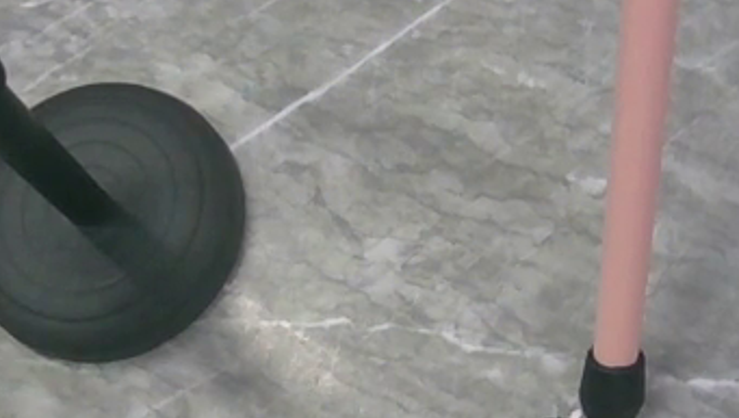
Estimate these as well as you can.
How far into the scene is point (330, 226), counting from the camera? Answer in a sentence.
The camera is separated from point (330, 226) by 34.7 centimeters.
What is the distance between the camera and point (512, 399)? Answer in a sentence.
In this image, the depth of point (512, 399) is roughly 31.6 centimeters.
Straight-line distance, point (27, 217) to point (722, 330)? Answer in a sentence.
The 3D distance between point (27, 217) and point (722, 330) comes to 25.0 centimeters.
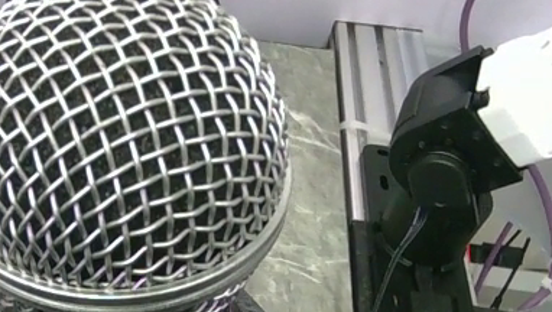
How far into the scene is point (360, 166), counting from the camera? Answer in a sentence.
The camera is separated from point (360, 166) by 55.9 centimeters.
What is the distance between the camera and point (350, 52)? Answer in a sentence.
In this image, the depth of point (350, 52) is roughly 67.2 centimeters.
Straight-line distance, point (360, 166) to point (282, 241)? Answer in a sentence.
The 3D distance between point (360, 166) and point (282, 241) comes to 11.2 centimeters.
